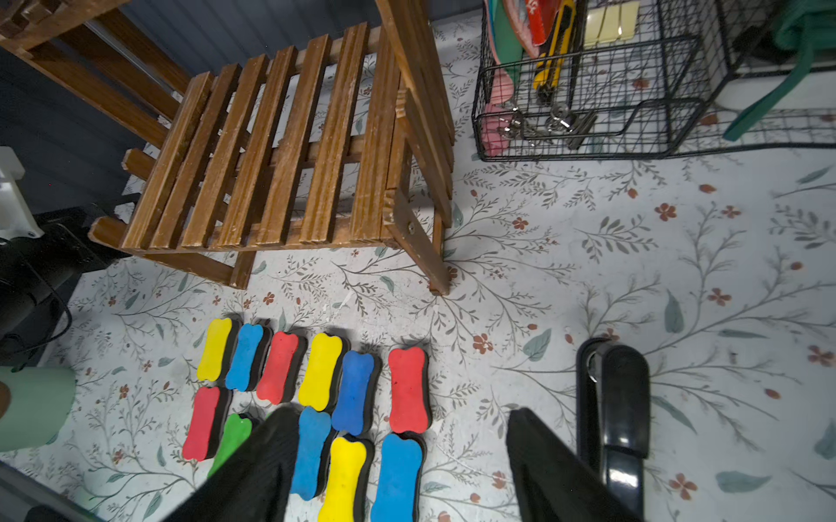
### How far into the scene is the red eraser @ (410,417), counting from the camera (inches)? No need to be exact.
11 in

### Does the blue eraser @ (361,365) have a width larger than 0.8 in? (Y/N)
Y

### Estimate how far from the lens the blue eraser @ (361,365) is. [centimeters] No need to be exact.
31 cm

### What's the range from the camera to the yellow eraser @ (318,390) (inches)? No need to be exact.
12 in

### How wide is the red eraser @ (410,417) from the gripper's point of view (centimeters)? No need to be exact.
4 cm

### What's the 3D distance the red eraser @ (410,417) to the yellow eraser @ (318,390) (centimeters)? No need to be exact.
11 cm

